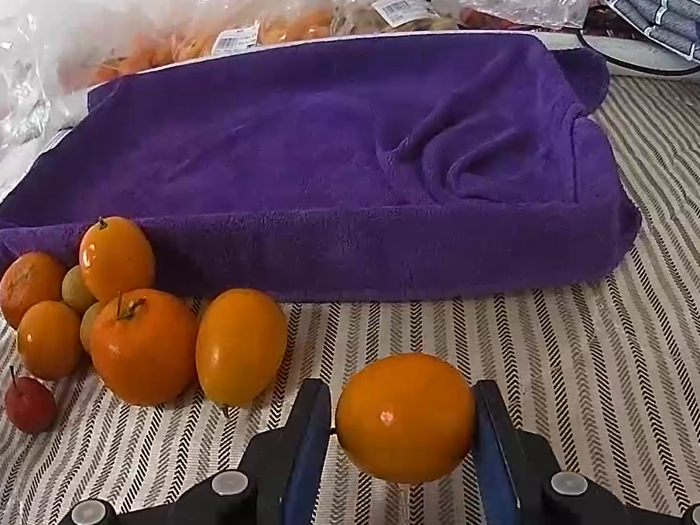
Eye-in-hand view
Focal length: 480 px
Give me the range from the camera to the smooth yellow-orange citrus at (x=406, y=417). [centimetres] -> 10 centimetres.
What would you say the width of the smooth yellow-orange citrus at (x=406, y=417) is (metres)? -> 0.03 metres.
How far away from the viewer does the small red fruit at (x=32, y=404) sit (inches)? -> 6 inches.
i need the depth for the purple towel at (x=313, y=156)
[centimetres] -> 25 centimetres.
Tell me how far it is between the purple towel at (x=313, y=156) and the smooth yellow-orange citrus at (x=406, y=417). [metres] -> 0.19 metres.
